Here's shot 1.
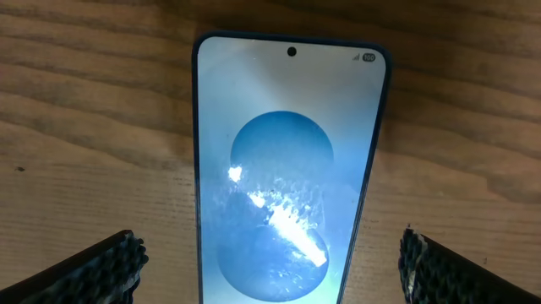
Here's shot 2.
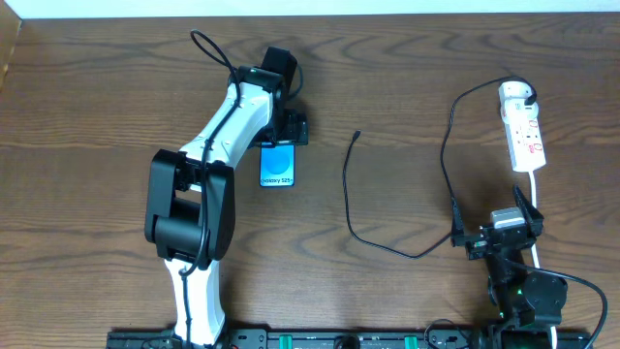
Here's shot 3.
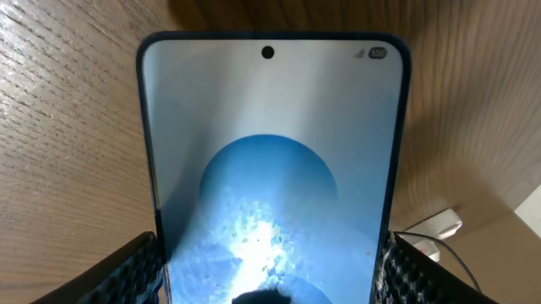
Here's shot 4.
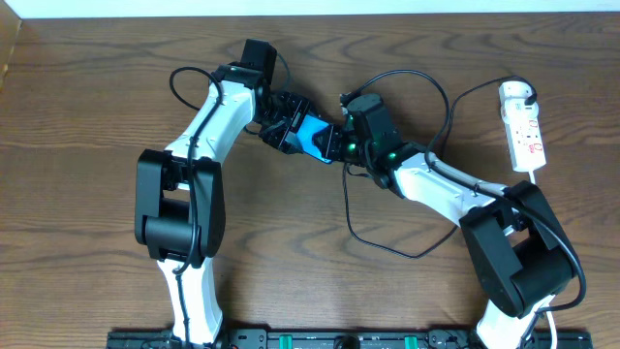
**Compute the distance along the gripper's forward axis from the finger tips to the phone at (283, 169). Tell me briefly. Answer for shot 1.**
Around 3.2 centimetres to go.

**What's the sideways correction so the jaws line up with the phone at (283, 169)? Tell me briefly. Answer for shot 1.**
Probably 0.6 centimetres to the right.

